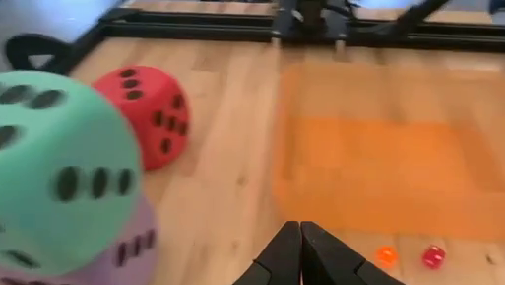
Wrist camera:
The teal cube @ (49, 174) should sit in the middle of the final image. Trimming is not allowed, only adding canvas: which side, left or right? left
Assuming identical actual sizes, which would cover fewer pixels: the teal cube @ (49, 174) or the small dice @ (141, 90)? the small dice
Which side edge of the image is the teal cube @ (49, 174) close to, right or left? left
